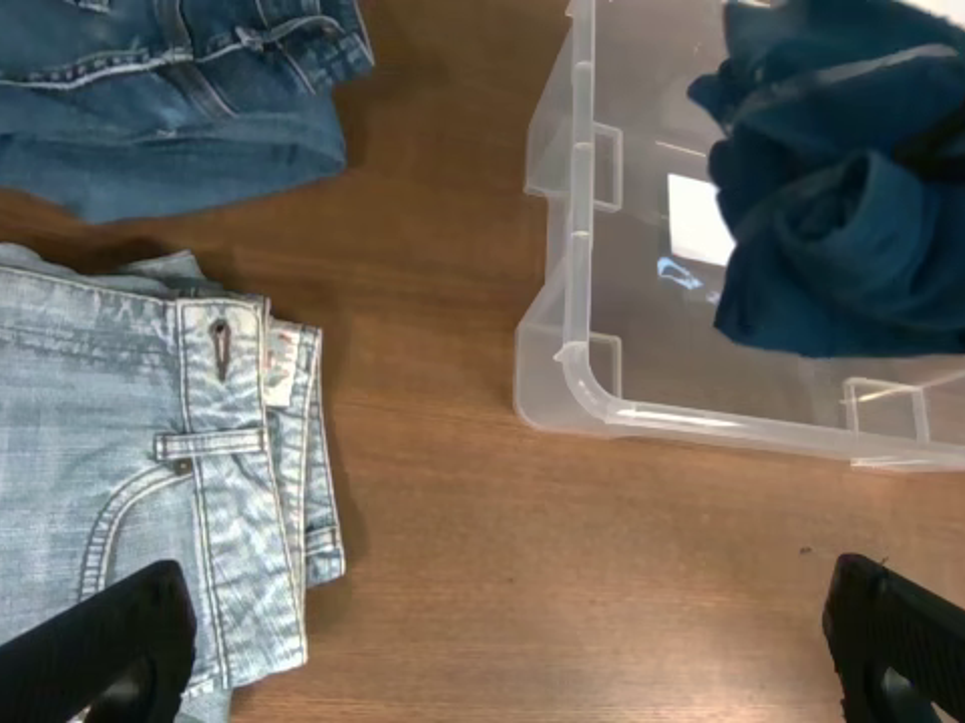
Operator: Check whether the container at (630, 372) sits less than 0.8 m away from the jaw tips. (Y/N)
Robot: Y
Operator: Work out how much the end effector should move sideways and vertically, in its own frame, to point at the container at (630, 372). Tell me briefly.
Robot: You'd move 8 cm right and 14 cm down.
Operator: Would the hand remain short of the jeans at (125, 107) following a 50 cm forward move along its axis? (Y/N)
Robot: N
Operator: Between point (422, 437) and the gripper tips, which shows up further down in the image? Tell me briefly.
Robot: The gripper tips are further down in the image.
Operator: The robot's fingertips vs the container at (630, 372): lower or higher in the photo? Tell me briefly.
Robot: In the photo, the robot's fingertips appear lower than the container at (630, 372).
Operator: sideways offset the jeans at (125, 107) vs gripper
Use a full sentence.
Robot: The horizontal offset in the image from the tool tip to the jeans at (125, 107) is 20 cm left.
